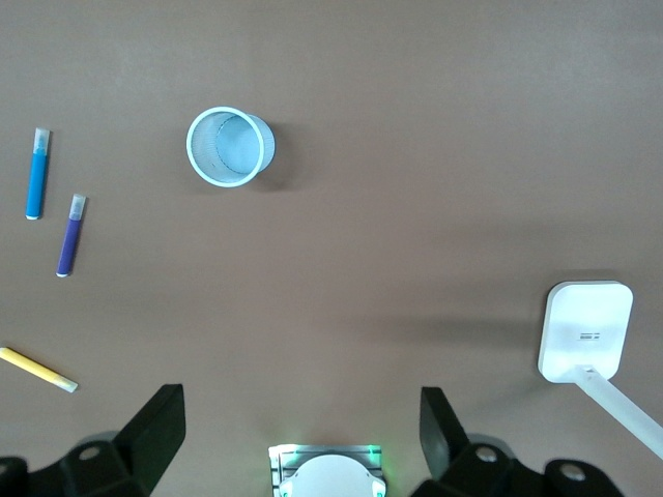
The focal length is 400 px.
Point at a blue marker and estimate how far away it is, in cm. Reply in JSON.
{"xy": [39, 152], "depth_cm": 55.4}
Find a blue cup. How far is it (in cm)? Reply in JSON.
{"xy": [231, 144], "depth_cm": 55.1}
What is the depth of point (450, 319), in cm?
62.7
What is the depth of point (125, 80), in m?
0.533
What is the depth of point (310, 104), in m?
0.539
